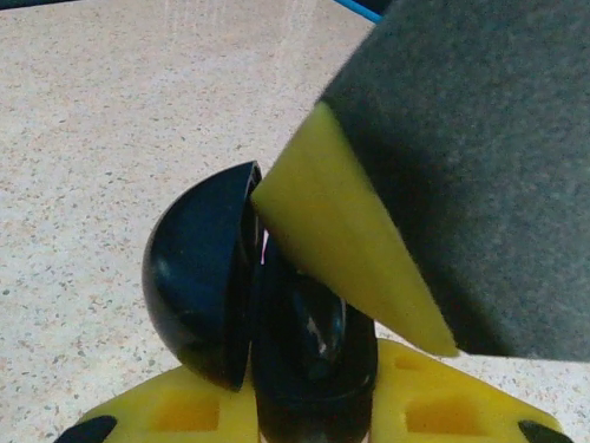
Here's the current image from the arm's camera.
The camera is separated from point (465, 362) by 298 millimetres.
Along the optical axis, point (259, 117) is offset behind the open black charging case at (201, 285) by 368 millimetres.
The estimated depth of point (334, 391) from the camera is 66 millimetres.
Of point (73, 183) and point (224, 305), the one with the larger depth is point (73, 183).
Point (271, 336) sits 73 millimetres from the camera.
